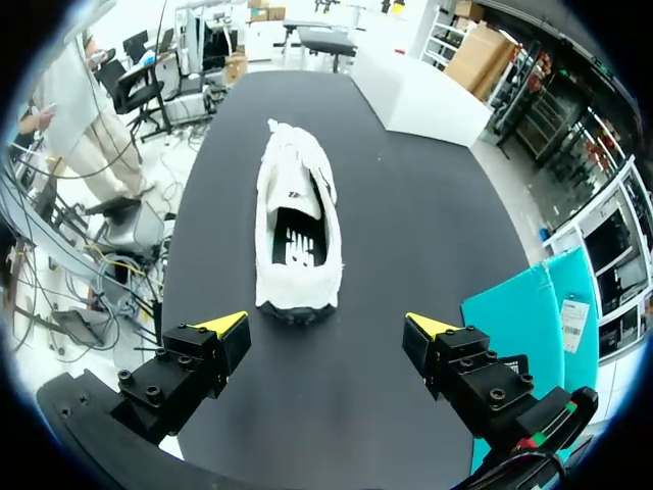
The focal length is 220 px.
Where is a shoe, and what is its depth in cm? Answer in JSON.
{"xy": [298, 229], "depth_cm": 24.7}
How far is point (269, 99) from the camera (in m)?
0.454
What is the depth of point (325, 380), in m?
0.203
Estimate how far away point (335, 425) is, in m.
0.177
